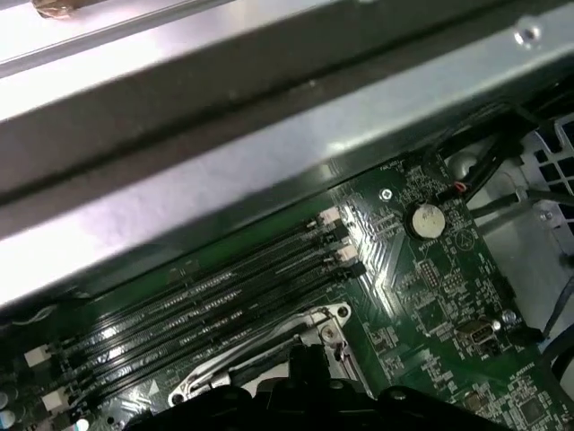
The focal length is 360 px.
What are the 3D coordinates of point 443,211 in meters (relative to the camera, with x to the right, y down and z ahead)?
(0.093, -0.005, 0.208)

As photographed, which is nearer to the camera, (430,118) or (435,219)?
(430,118)

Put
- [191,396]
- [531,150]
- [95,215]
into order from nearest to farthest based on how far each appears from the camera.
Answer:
[95,215]
[191,396]
[531,150]

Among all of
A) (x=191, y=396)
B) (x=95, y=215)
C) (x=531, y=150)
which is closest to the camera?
(x=95, y=215)

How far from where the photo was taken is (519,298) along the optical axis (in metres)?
0.22

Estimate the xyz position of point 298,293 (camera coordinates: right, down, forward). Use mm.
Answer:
(7, 39, 188)

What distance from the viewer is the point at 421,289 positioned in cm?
20.0

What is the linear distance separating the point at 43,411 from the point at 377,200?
19.8 cm

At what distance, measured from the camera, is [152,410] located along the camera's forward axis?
173 mm

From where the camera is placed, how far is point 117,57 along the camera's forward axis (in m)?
0.21

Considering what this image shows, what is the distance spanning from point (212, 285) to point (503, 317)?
16.7 cm

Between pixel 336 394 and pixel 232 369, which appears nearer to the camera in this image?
pixel 336 394

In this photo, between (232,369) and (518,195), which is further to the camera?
(518,195)

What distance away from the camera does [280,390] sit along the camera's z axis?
0.11m

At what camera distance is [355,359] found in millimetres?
184

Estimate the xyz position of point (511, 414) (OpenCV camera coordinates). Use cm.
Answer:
(12.7, 11.0, 19.8)

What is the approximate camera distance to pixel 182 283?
180 millimetres

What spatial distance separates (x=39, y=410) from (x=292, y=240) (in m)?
0.15

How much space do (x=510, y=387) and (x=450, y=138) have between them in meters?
0.15

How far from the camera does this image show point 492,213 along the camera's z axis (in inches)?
9.06

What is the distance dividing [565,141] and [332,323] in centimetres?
17.1

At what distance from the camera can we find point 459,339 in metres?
0.20

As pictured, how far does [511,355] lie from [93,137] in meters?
0.24
